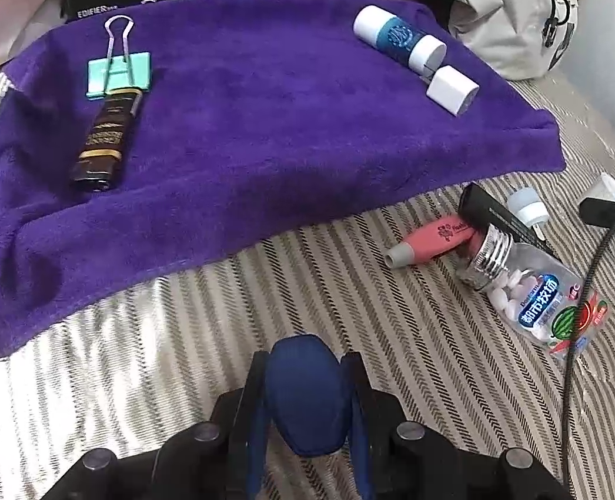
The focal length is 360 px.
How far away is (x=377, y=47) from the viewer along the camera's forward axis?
271 millimetres

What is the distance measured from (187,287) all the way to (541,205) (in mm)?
200

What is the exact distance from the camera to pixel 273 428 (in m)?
0.117

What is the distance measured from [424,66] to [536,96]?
0.193 meters

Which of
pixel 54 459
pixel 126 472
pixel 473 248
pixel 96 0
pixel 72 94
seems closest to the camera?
pixel 126 472

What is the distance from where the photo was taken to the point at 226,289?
14.5cm

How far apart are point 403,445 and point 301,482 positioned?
0.059 meters

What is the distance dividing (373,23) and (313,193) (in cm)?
20.5

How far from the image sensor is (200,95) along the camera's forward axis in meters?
0.203

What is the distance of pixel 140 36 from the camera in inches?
8.57

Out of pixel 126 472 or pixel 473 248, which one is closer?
pixel 126 472

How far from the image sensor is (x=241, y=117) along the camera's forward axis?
197mm

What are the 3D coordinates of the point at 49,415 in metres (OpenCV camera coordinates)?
(-0.100, 0.062, 0.102)

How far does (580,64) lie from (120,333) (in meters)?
0.827

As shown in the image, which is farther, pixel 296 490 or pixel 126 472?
pixel 296 490

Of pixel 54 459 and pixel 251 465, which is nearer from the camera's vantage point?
pixel 251 465

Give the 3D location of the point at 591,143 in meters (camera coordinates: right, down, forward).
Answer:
(0.330, -0.130, 0.311)

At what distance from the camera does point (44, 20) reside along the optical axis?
0.217 meters

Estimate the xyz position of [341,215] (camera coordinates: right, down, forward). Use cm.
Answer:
(1.7, -1.7, 17.3)

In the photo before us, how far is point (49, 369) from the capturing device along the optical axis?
112mm

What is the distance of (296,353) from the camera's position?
0.097 metres

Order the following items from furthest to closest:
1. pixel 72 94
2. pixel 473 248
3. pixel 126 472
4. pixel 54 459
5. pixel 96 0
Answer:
pixel 96 0 > pixel 72 94 > pixel 473 248 > pixel 54 459 > pixel 126 472

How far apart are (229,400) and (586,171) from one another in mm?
360
